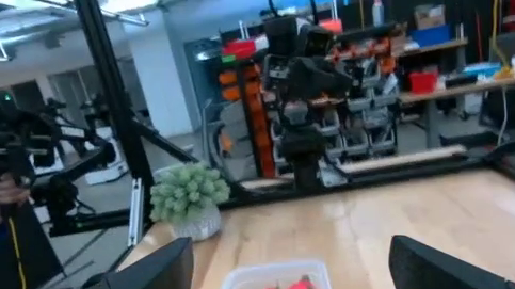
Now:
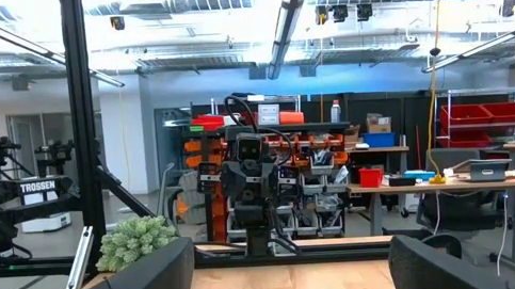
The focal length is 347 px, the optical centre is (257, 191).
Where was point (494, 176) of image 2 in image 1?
out of view
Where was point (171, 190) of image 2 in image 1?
[213, 125]
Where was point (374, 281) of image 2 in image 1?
[436, 201]
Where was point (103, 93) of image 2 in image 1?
[131, 36]
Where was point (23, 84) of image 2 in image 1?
[55, 41]
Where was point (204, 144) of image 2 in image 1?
[239, 73]
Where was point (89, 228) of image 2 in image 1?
[137, 181]
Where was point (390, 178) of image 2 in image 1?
[447, 80]
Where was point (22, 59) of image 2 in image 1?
[47, 14]
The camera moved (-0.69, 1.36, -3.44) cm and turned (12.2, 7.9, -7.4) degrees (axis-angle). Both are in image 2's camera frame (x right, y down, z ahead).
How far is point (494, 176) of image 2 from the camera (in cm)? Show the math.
Same point in image 1: out of view, so can't triangulate
Estimated depth ≈ 242.5 cm
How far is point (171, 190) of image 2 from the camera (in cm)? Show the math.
Same point in image 1: (213, 125)
Lens distortion: small
With the camera's turn undone = (213, 125) rotated by (-12.2, -7.9, 7.4) degrees = (169, 191)
Disparity in x = 169 - 171 = -2 px, too small to triangulate
Estimated depth ≈ 330.7 cm
